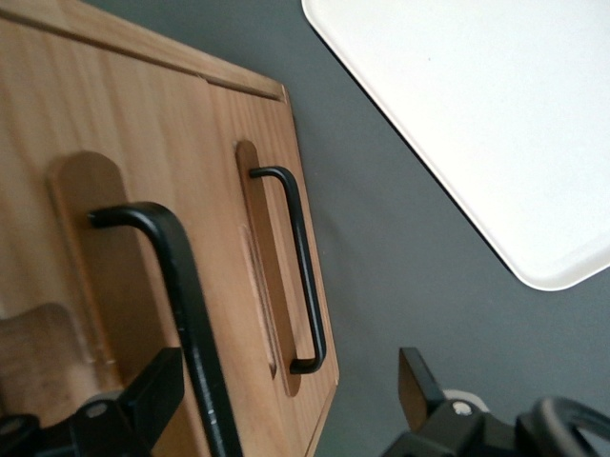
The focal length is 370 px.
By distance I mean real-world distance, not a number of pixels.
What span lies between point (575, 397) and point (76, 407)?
1.478 ft

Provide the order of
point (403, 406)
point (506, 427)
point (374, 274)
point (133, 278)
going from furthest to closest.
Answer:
point (374, 274) > point (133, 278) > point (403, 406) > point (506, 427)

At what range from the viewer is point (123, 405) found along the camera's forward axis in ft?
0.352

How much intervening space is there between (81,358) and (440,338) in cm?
36.5

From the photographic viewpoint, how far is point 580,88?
312 mm

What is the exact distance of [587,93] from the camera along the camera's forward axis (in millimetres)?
312

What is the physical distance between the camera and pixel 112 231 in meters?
0.140

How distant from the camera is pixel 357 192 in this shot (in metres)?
0.390

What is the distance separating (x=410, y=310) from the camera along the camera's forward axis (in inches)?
15.96

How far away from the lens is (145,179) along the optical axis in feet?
0.537

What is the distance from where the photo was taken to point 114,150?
0.149 meters

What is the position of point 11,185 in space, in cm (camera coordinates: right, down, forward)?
(-9.0, -1.3, 11.0)

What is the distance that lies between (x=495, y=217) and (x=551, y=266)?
7.1 cm

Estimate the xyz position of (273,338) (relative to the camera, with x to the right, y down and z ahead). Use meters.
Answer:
(-0.027, 0.081, 0.271)

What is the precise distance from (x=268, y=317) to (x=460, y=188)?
225mm

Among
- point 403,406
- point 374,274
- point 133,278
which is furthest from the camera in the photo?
point 374,274

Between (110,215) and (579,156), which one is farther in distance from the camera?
(579,156)

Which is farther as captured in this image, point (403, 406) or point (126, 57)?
point (126, 57)

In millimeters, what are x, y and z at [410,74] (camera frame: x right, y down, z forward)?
(96, -146, 346)

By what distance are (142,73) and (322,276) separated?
0.302 m

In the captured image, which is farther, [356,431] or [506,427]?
[356,431]

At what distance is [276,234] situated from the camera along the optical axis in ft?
0.971

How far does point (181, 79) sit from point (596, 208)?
360mm
